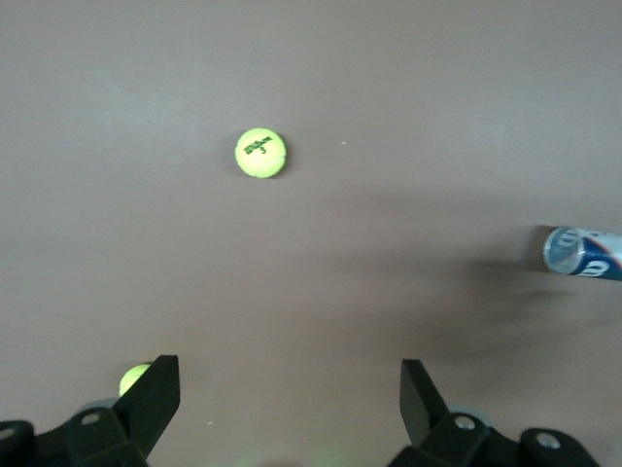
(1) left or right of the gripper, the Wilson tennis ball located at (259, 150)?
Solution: left
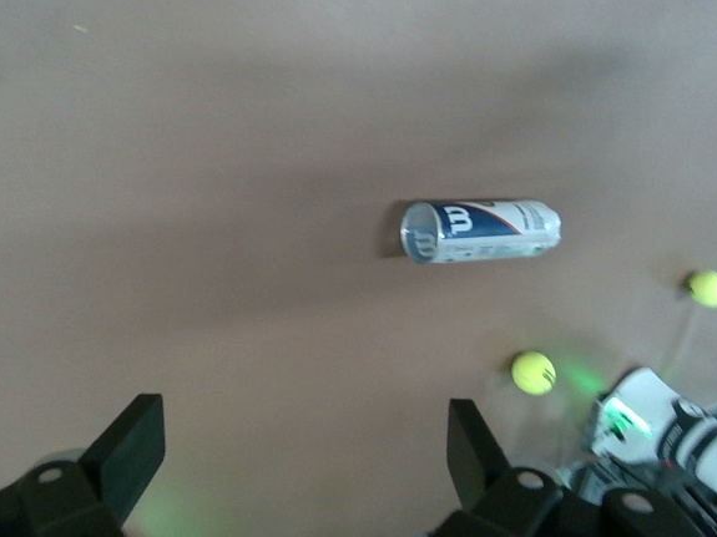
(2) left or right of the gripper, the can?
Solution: right
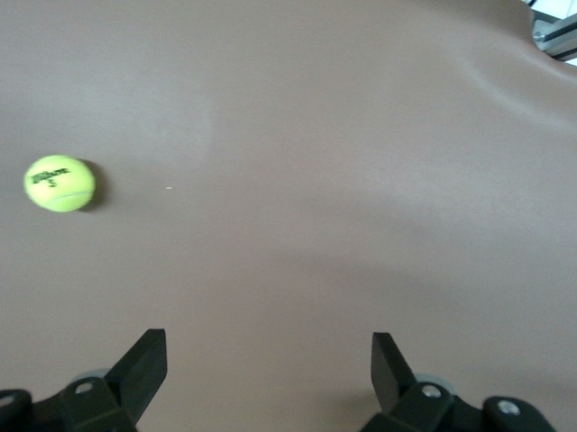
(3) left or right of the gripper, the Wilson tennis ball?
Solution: left
